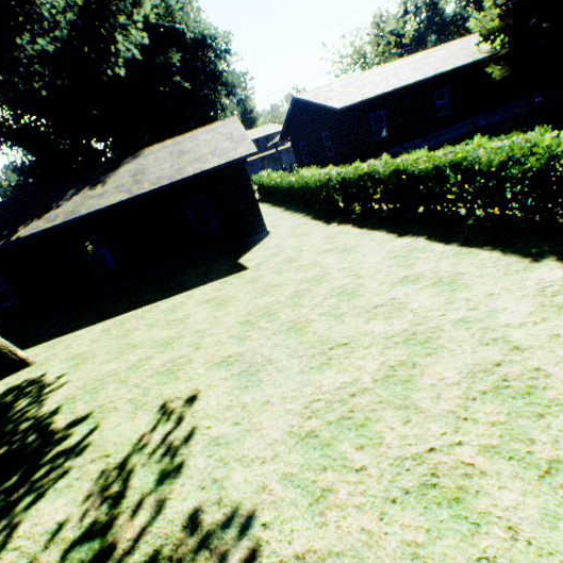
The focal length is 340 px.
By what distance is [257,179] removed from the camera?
34.8m

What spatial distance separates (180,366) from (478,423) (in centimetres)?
523

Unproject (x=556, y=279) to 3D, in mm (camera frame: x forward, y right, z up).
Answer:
(5426, 4289, 24)

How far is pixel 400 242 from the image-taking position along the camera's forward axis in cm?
934

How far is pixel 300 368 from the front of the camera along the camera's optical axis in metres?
5.38

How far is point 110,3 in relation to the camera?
10920 mm

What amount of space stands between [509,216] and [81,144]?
113 feet

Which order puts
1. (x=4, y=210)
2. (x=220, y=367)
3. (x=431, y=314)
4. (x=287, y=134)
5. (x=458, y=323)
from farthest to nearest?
(x=287, y=134), (x=4, y=210), (x=220, y=367), (x=431, y=314), (x=458, y=323)

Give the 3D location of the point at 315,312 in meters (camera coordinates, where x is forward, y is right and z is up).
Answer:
(7.07, 0.70, -0.65)

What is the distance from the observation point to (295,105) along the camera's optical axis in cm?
2734

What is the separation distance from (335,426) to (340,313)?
2897 millimetres

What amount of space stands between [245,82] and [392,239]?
3671cm

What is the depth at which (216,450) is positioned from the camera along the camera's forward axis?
4.30 m

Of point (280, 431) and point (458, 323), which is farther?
point (458, 323)

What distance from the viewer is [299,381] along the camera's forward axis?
16.7 ft

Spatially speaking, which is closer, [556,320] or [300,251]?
[556,320]

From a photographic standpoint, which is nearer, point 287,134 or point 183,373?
point 183,373

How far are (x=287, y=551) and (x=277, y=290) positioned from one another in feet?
21.3

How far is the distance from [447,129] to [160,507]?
27.7 metres

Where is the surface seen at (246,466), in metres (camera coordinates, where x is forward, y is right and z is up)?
(3.91, -0.42, -2.18)

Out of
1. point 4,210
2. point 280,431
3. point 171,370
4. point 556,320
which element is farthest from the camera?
point 4,210

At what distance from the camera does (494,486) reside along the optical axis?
2.88 meters

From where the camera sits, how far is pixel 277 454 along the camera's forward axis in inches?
154
